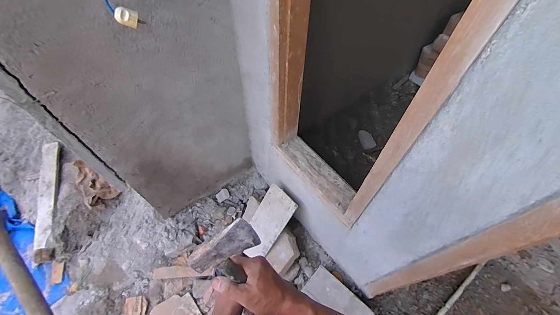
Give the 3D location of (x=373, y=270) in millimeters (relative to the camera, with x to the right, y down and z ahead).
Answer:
(352, 425, 942)

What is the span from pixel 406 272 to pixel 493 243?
344 mm

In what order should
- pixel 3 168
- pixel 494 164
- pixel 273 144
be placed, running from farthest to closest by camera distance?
pixel 3 168 → pixel 273 144 → pixel 494 164

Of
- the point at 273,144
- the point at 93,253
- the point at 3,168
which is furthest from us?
the point at 3,168

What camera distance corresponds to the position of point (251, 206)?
1396 millimetres

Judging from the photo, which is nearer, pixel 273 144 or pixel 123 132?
pixel 123 132

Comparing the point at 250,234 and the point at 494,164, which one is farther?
the point at 494,164

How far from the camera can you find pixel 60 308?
48.98 inches

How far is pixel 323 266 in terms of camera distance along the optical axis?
126.4 centimetres

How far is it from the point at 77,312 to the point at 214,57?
4.691 feet

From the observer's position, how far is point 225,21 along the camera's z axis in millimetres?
808

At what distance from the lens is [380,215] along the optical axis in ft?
2.38

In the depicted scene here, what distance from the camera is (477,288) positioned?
1.22m

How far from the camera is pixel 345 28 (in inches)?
57.50

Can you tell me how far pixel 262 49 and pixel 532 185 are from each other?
69.4 centimetres

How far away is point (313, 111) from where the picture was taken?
5.690ft

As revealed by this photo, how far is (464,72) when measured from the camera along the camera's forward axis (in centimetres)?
36.4

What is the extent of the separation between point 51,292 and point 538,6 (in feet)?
6.50

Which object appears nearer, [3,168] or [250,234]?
[250,234]

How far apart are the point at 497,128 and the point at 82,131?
1.00 meters

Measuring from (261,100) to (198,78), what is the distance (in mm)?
237

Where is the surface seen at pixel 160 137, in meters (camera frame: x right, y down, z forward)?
(-0.459, -0.077, 0.958)

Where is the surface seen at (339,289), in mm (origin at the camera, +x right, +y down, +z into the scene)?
(273, 605, 1147)
